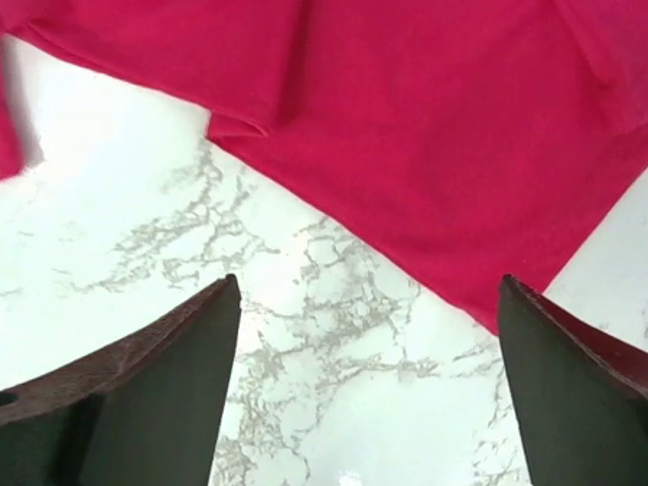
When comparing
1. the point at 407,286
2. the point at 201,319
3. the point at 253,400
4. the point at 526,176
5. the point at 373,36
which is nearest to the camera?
the point at 201,319

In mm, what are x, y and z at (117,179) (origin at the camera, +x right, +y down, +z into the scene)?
(-104, -33, 295)

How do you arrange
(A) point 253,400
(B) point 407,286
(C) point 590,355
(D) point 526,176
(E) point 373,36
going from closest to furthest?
(C) point 590,355
(E) point 373,36
(D) point 526,176
(B) point 407,286
(A) point 253,400

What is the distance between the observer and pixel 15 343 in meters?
0.330

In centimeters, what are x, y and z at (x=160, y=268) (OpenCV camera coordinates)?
(-8.7, 1.4, 31.2)

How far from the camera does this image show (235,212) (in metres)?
0.299

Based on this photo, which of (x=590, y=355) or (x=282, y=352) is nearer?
(x=590, y=355)

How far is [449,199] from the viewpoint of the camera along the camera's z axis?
0.290m

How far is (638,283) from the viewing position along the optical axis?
0.308 meters

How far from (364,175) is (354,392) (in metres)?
0.133

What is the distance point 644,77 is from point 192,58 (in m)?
0.217

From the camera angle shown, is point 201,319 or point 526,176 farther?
point 526,176

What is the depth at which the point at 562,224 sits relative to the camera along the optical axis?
0.293m

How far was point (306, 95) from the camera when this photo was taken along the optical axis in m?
0.273

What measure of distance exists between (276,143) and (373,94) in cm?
5.4

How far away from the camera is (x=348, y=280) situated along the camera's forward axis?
0.312 meters

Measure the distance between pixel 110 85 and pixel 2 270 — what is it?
0.387 ft

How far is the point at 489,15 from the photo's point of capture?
0.841 feet

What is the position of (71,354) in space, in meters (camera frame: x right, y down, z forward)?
(-0.141, 0.062, 0.331)

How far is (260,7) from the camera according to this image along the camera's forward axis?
0.257 metres

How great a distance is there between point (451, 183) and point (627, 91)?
0.096 m

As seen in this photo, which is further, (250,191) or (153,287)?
(153,287)

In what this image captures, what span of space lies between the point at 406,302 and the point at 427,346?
0.104 ft
